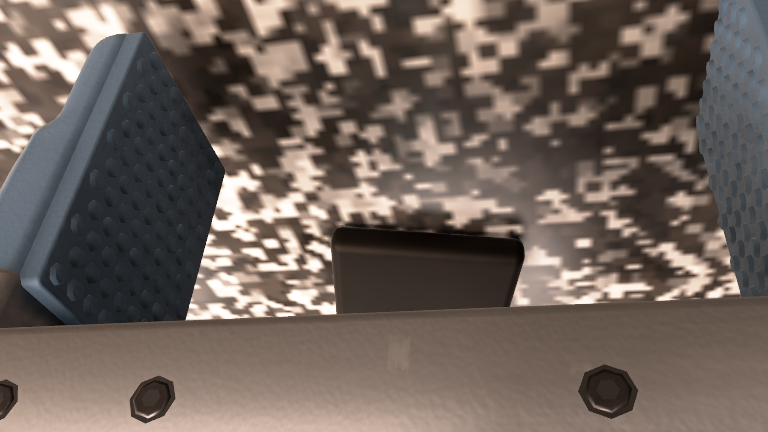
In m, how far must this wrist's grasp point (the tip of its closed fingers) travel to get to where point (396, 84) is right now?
0.017

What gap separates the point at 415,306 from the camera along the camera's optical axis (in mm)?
199

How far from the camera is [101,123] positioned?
11.0 centimetres

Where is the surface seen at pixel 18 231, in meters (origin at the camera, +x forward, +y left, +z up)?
(0.098, 0.050, -0.002)

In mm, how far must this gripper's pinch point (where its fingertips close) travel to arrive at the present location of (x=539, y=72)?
25

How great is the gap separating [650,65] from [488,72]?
0.101 ft

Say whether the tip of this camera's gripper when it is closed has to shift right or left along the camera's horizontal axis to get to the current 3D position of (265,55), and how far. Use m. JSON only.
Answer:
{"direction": "left", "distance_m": 0.032}

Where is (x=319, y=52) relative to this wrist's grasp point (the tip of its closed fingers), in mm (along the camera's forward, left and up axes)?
(11, 21, 8)

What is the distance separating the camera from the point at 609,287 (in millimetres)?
199

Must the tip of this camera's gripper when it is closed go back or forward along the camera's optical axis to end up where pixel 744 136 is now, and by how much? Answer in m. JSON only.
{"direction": "back", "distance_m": 0.027}

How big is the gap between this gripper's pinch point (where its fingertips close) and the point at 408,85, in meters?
0.016

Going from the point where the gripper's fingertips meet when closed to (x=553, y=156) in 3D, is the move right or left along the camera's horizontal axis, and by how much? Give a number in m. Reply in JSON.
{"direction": "right", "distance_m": 0.029}

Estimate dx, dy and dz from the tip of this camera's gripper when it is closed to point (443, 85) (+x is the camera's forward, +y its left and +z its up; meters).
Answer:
(0.015, -0.004, 0.002)

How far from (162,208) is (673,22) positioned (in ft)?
0.318

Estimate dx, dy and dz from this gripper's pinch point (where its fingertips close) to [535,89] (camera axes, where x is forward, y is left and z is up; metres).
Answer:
(0.014, -0.022, 0.001)

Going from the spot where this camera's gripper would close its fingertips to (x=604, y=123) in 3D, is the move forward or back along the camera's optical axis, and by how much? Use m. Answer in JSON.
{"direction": "forward", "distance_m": 0.020}

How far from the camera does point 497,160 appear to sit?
0.160 m

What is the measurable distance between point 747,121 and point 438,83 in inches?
2.36

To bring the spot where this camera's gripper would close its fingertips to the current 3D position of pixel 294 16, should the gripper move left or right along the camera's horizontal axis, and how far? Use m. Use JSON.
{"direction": "left", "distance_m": 0.025}

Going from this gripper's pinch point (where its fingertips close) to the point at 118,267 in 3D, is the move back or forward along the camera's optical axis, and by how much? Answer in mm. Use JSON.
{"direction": "back", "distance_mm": 19}
